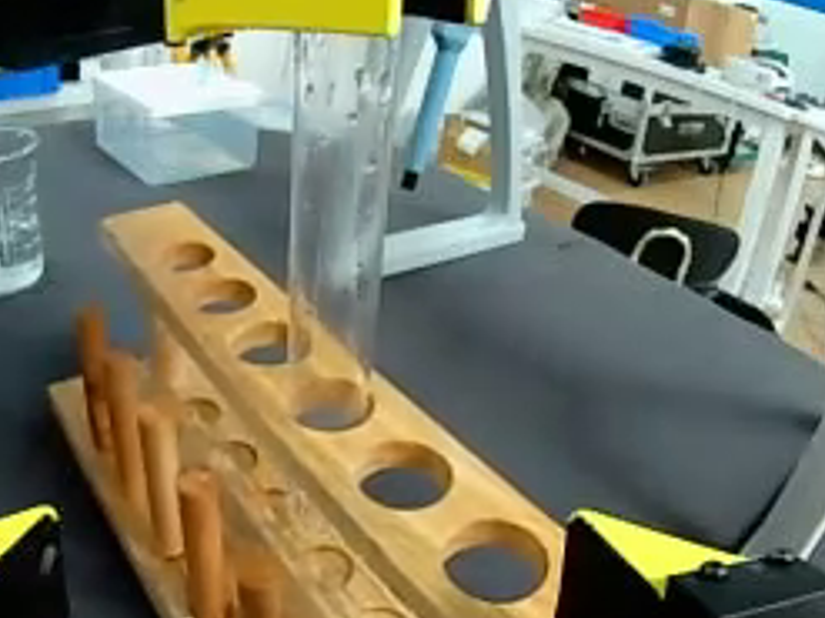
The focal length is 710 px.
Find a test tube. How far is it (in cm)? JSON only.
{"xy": [345, 75], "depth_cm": 12.9}
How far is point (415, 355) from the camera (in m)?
0.352
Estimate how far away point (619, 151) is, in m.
3.052
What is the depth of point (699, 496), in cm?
26.3
